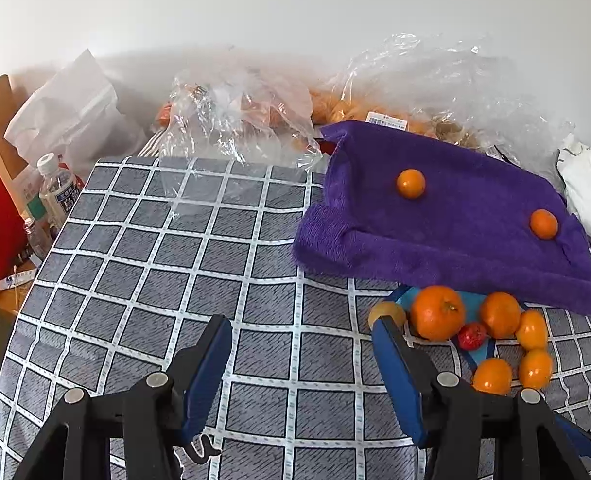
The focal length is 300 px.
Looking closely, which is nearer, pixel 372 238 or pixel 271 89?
pixel 372 238

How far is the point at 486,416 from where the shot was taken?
0.191 feet

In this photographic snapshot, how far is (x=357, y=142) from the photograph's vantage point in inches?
13.32

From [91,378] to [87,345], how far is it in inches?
1.01

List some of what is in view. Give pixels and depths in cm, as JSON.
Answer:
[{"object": "purple towel", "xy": [453, 224], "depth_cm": 28.4}, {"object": "grey checked bedspread", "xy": [210, 277], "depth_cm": 22.6}]

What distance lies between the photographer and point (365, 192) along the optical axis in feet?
0.990

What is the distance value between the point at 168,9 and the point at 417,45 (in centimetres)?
39.7

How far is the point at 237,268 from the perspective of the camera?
23.5 cm

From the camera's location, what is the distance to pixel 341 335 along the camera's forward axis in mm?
199

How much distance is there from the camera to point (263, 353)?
0.189 meters

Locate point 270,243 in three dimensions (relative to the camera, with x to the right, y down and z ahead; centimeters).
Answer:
(-2.1, 0.3, 25.5)

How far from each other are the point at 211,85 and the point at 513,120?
465mm

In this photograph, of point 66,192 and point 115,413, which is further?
point 66,192

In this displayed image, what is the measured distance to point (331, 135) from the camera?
334 millimetres

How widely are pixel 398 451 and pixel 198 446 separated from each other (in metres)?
0.123

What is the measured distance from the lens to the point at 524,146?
390mm

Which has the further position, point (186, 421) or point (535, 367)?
point (535, 367)

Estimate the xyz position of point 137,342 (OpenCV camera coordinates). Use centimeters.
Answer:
(-11.1, 7.1, 18.0)
